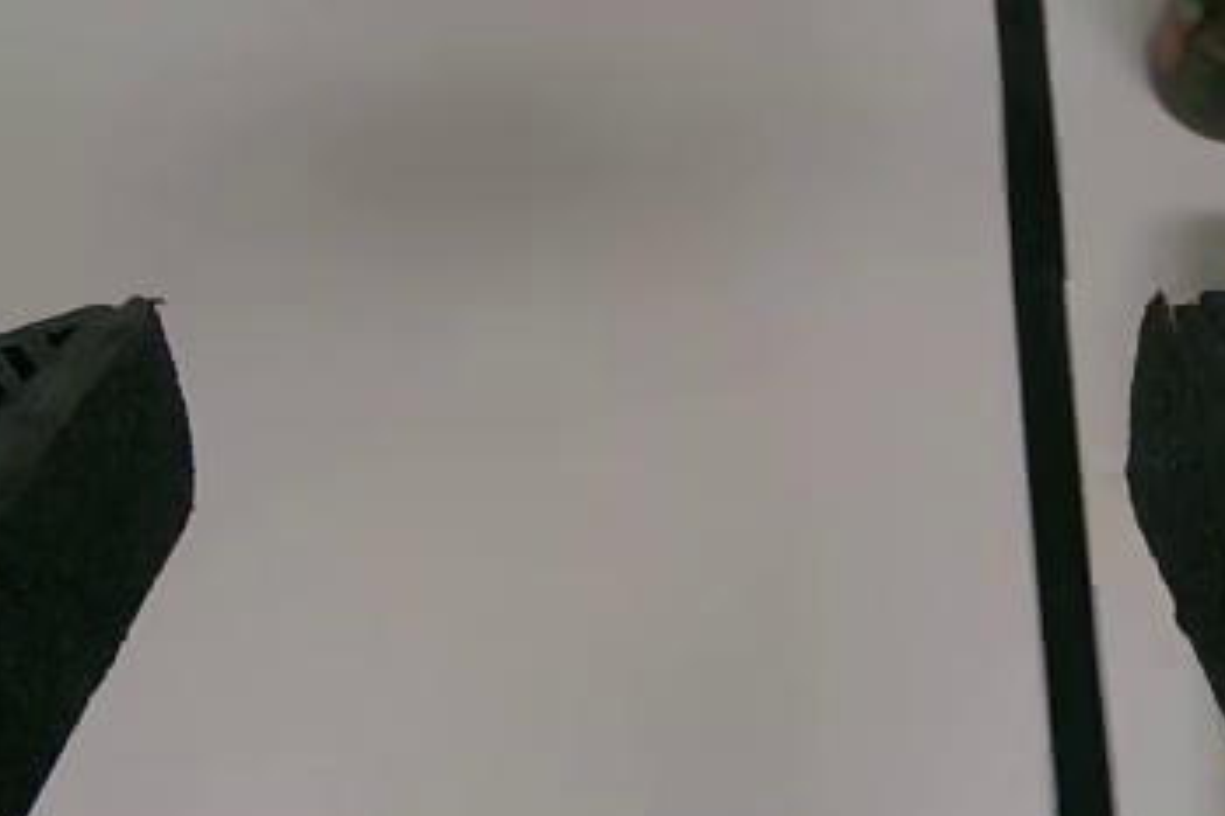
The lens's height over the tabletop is 0.434 m.
